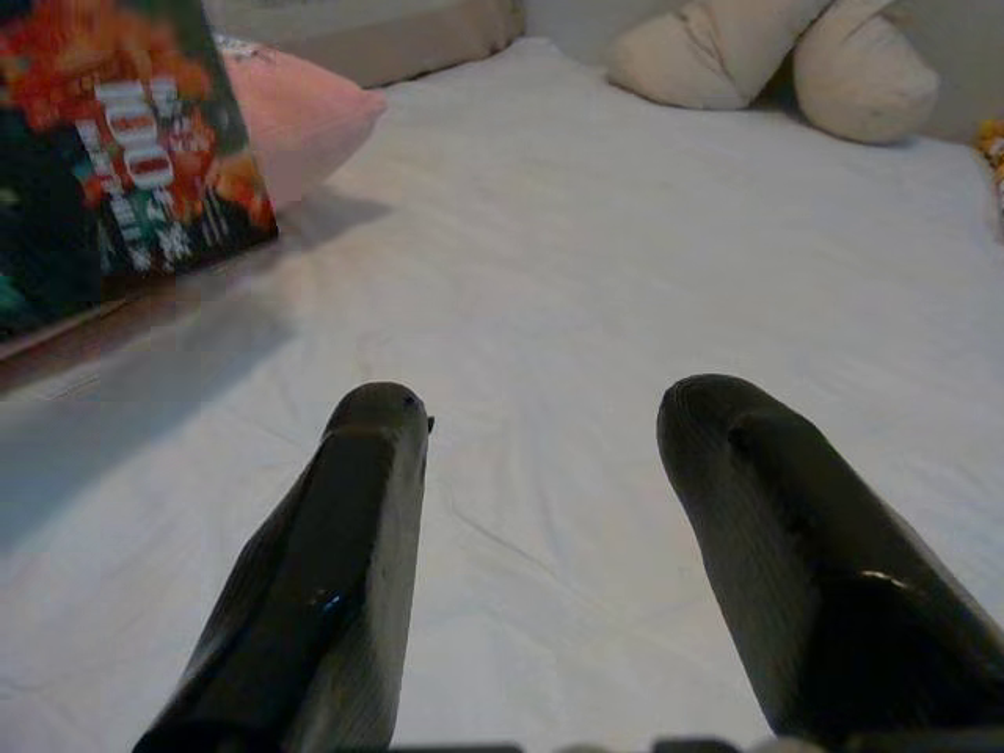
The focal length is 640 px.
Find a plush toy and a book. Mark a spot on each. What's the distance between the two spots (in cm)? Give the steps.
Plush toy: at (709, 55), depth ≈ 89.0 cm
Book: at (134, 187), depth ≈ 28.3 cm
Offset across the image ≈ 58.1 cm
Depth offset = 89.0 − 28.3 = 60.7 cm
Distance = √(offset across the image² + depth offset²) = √(58.1² + 60.7²) = 84.0 cm
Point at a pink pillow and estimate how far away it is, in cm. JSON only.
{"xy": [308, 118], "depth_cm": 42.5}
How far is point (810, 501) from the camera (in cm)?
6.7
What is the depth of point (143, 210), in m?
0.289
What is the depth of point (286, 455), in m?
0.301
